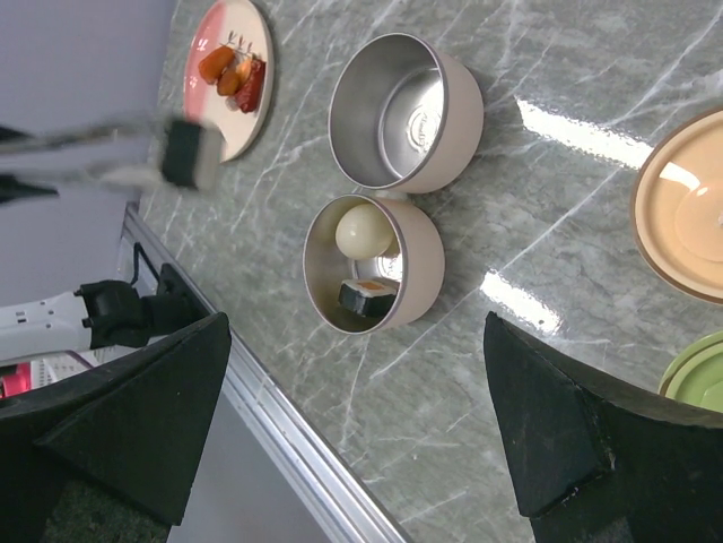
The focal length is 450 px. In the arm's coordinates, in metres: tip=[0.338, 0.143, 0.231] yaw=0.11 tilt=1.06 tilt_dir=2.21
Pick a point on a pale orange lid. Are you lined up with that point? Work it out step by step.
Pale orange lid: pixel (676, 208)
Going straight down, the gripper lands at: (573, 288)
Gap right in the picture: about 0.061 m
Gap up in the picture: about 0.051 m
Picture right, in the arm's axes = (cos(yaw), sin(yaw)) = (cos(0.11), sin(0.11)) = (0.994, 0.110)
Picture up, in the arm's axes = (-sin(yaw), cos(yaw)) = (-0.110, 0.994)
Move = gap right * picture right + gap up * picture up = 0.061 * (0.994, 0.110) + 0.051 * (-0.110, 0.994) = (0.055, 0.057) m
New position = tip + move = (0.338, 0.143) + (0.055, 0.057) = (0.393, 0.200) m
Distance to move = sqrt(0.055^2 + 0.057^2) = 0.079 m
Lined up (within 0.02 m)? 0.079 >= 0.02, so no
